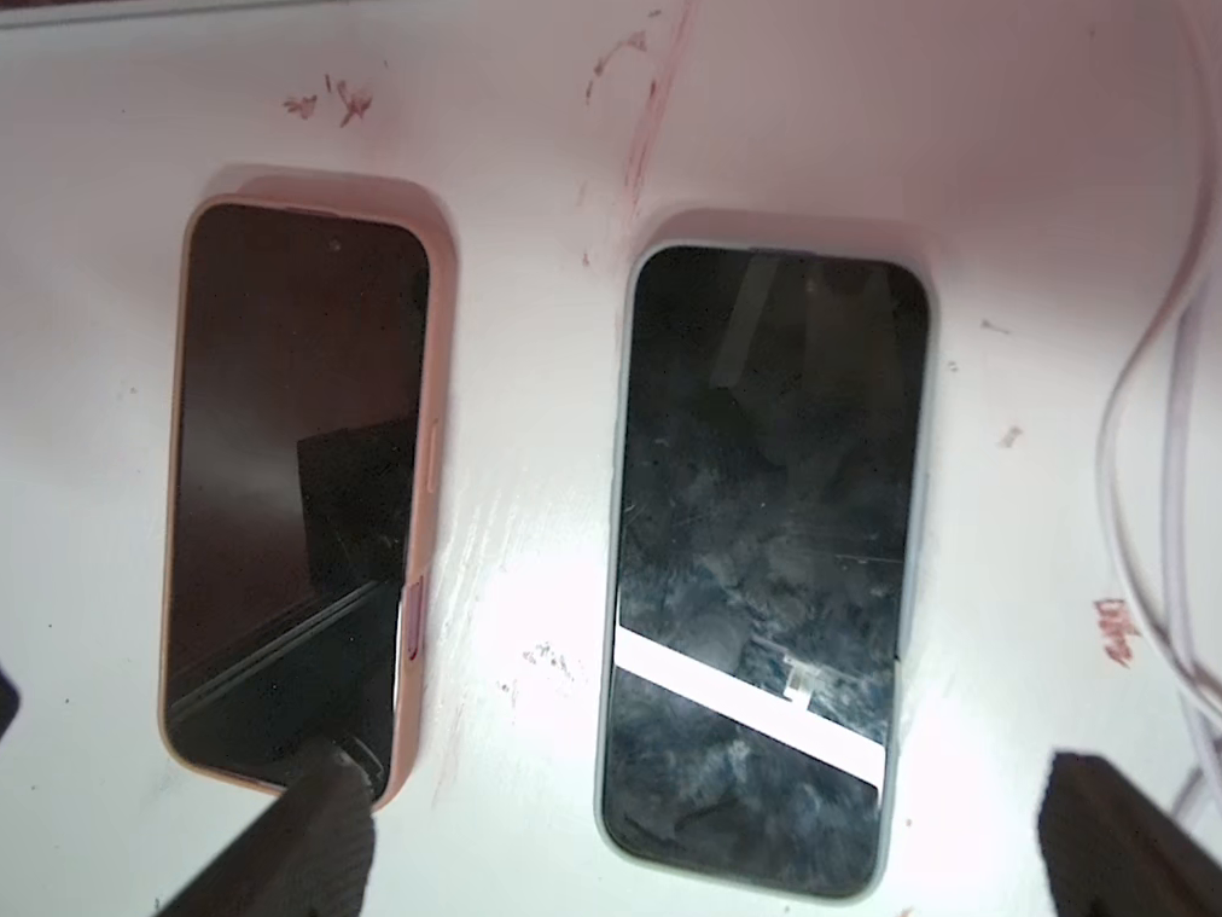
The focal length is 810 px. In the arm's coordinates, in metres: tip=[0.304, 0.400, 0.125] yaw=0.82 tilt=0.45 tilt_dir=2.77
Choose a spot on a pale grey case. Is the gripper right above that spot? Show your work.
Pale grey case: pixel (766, 566)
Where the gripper would land: (776, 549)
Error right in the image ≈ -0.002 m
Error up in the image ≈ -0.003 m
Image right, in the arm's axes = (cos(yaw), sin(yaw)) = (cos(0.82), sin(0.82)) = (0.682, 0.731)
Image up, in the arm's axes = (-sin(yaw), cos(yaw)) = (-0.731, 0.682)
Move = error right · image right + error up · image up = -0.002 · (0.682, 0.731) + (-0.003) · (-0.731, 0.682) = (0.001, -0.004) m
Target = tip + move = (0.304, 0.400) + (0.001, -0.004) = (0.305, 0.396) m
Distance to move = √(0.001² + (-0.004)²) = 0.004 m
Lined up (within 0.02 m)? 0.004 < 0.02, so yes
